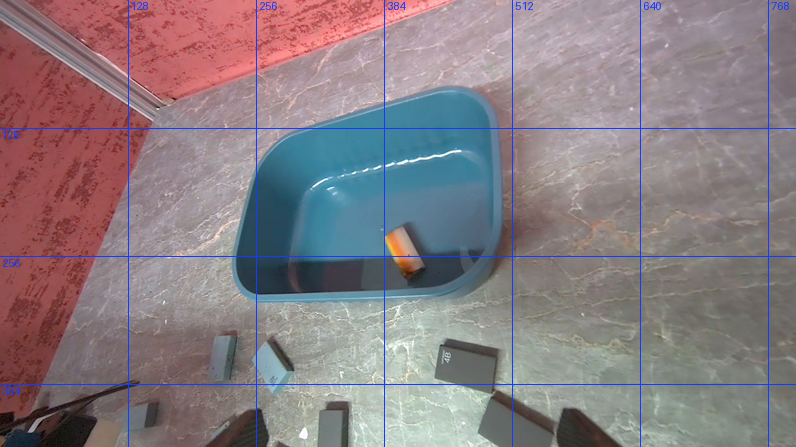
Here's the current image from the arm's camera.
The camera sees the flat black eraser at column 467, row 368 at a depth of 227mm.
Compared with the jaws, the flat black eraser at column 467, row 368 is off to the right.
